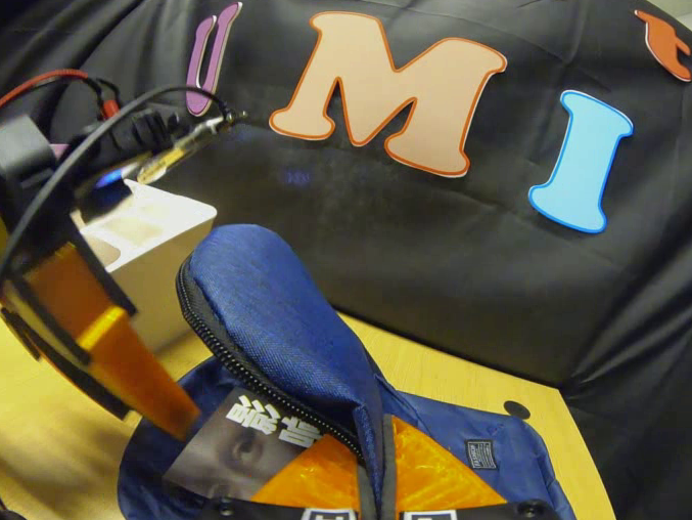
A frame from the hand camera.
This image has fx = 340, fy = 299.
1. Which is the far one, pixel (396, 440) or pixel (169, 210)?
Pixel (169, 210).
2. Can you estimate how far pixel (288, 142) is from pixel (396, 440), in cm?
60.5cm.
3. Which is closer to the camera if you compare pixel (605, 231) and pixel (390, 502)?
Pixel (390, 502).
4. From where the camera sits, does pixel (301, 490) lie nearer than pixel (288, 142)?
Yes.
5. How far is pixel (632, 139) from me, looking through this camera, in cm?
41.1cm.
